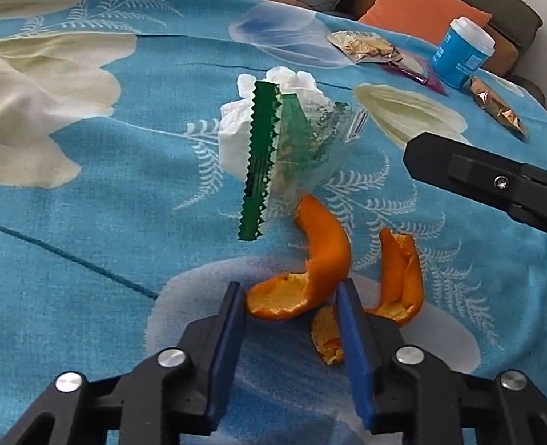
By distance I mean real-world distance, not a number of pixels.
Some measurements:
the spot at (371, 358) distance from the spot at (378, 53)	11.8 in
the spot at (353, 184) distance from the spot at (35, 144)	6.6 in
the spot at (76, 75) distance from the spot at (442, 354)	9.5 in
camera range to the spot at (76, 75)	6.5 in
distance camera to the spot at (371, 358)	3.0 in
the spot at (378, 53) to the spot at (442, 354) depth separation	5.9 in
